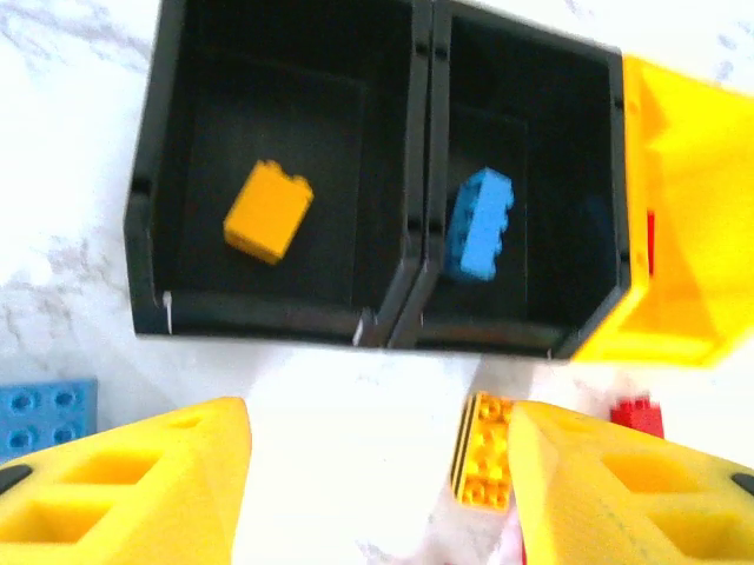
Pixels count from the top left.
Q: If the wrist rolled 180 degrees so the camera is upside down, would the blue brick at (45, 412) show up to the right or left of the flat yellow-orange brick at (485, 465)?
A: right
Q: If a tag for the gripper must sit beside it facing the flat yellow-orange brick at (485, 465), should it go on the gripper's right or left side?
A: right
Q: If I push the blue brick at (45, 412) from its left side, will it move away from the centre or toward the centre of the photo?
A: toward the centre
